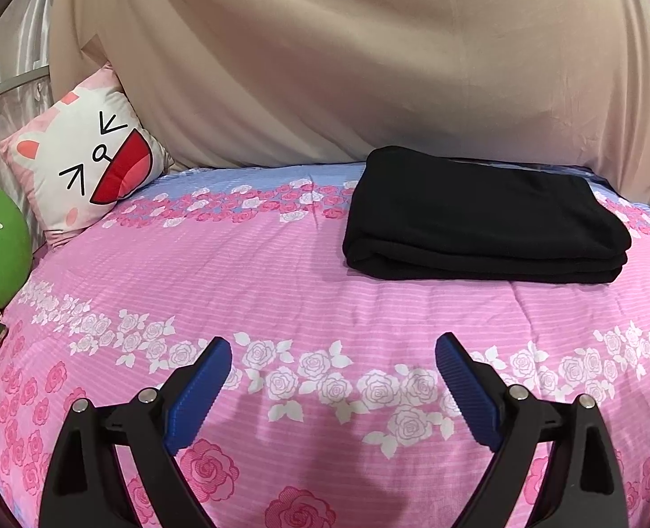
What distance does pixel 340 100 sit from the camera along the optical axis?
363mm

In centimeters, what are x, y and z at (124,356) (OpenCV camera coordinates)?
(-17.0, 7.9, 17.6)

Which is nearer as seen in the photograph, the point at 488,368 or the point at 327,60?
the point at 488,368

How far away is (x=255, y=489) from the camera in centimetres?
10.4

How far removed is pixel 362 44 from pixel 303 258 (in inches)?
11.56

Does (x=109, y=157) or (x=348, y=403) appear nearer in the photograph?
(x=348, y=403)

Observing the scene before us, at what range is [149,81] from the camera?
389mm

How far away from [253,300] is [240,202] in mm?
231

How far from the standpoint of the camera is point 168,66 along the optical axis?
1.170ft

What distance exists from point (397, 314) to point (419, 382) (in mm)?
59

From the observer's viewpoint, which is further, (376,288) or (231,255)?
(231,255)

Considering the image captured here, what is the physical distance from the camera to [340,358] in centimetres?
17.2

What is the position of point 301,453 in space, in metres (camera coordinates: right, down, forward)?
(-0.013, 0.102, 0.122)

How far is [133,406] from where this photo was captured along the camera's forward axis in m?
0.060

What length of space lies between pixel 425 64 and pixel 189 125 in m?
0.453

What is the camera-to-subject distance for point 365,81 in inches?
12.71

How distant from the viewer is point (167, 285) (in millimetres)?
250

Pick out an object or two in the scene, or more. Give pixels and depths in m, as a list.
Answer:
- beige sheet [356,67]: 0.306 m
